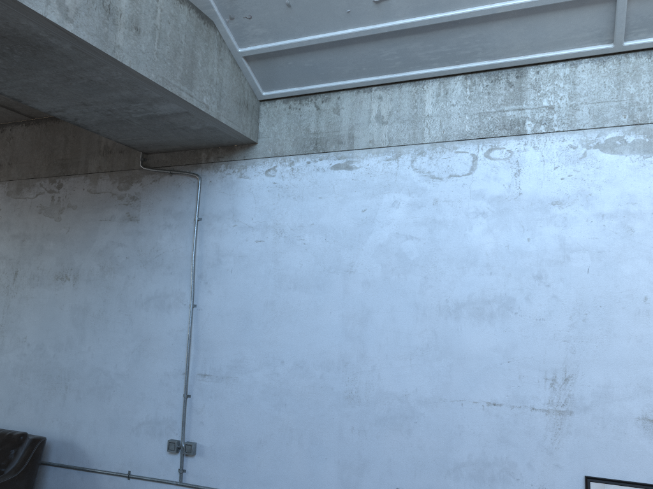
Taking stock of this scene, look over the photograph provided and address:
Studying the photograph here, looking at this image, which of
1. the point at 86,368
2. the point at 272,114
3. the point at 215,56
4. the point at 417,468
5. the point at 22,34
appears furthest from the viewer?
the point at 86,368

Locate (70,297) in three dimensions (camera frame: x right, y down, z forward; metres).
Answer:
(-2.27, 0.47, 5.00)

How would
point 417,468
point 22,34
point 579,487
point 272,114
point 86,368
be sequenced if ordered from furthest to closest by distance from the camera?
1. point 86,368
2. point 272,114
3. point 417,468
4. point 579,487
5. point 22,34

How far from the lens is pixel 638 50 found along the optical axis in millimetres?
3481

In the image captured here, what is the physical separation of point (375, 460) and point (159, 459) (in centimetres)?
178

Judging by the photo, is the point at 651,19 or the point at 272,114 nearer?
the point at 651,19

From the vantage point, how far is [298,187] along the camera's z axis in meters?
4.27

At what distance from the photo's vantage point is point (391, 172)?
4.00 m

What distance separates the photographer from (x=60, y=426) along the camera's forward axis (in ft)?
15.9

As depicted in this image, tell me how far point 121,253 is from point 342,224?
6.67 ft

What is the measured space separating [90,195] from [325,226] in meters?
2.32

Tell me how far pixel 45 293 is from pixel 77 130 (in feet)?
5.01

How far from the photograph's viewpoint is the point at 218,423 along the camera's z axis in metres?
4.27

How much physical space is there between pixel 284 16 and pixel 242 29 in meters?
0.35

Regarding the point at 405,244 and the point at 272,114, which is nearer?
the point at 405,244

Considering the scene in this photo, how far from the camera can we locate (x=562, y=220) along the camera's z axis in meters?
3.52

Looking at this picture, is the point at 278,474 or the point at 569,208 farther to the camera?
the point at 278,474

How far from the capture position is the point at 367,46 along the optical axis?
3871 millimetres

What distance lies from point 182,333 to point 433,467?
2154 millimetres

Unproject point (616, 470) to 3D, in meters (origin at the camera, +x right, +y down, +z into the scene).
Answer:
(1.66, 1.30, 3.23)

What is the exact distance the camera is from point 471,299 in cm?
367

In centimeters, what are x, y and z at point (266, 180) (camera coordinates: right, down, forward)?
(-47, -50, 439)

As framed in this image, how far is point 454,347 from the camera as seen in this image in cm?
367
